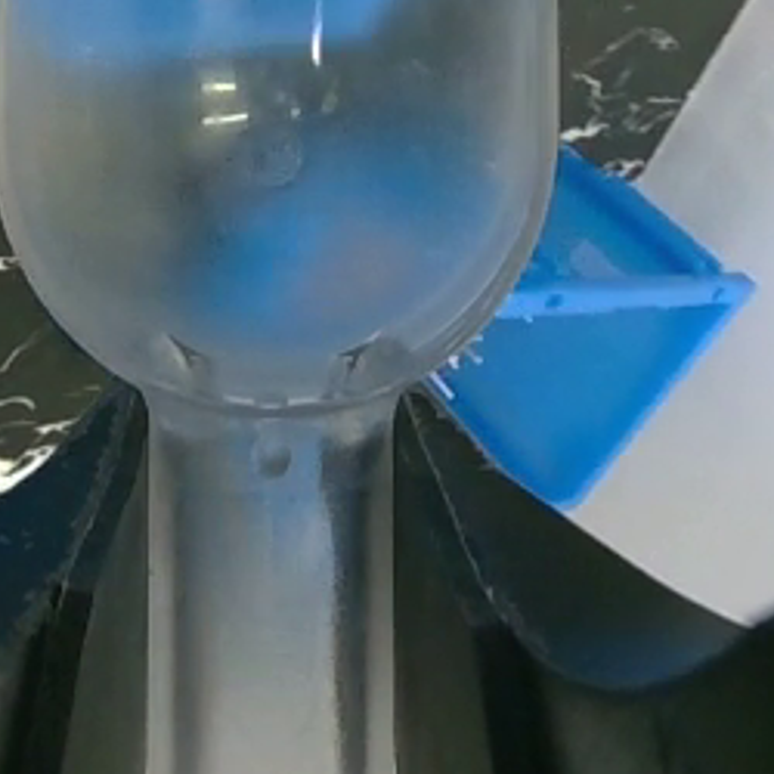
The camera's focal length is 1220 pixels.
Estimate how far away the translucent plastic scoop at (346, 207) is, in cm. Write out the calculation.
Physical span ≈ 5.7 cm
Edge pixels: (4, 207), (543, 207)
Span in pixels = 543 − 4 = 539 px
Depth = focal length × physical span ÷ span in pixels = 1220 × 5.7 ÷ 539 = 12.9 cm
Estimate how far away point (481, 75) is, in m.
0.13
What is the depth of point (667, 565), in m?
0.69
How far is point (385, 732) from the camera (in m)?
0.12
